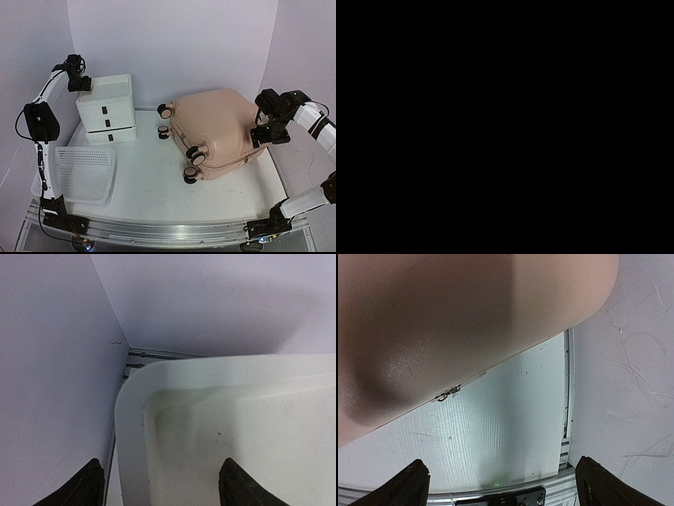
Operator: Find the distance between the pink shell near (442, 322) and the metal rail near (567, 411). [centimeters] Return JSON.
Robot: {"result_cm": 35.9}
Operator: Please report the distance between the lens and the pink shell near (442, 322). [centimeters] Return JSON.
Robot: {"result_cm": 7.1}
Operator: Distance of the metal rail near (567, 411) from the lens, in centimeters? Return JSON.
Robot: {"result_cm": 37.5}
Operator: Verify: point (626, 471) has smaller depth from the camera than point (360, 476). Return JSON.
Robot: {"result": true}
